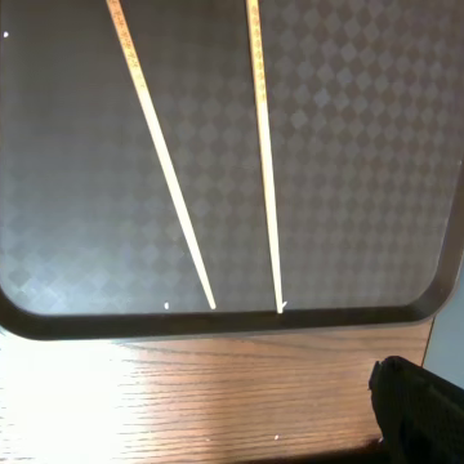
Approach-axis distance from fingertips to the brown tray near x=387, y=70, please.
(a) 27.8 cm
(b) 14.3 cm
a
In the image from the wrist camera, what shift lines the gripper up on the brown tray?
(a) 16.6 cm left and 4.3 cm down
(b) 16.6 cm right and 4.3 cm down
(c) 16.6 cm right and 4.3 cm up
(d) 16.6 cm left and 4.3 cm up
c
